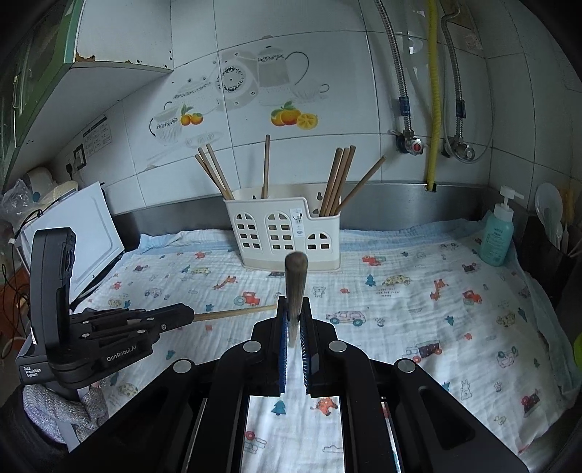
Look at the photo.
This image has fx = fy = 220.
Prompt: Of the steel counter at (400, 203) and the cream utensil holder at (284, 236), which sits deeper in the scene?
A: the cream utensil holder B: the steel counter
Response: B

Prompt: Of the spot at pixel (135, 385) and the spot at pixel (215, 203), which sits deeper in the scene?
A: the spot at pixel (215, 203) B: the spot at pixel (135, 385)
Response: A

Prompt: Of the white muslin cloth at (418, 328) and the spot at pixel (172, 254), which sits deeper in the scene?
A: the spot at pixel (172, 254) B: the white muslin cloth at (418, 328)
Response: A

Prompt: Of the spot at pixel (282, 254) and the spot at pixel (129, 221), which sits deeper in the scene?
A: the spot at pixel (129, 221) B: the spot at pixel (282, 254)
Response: A

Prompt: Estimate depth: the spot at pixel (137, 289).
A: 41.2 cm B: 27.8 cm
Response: A

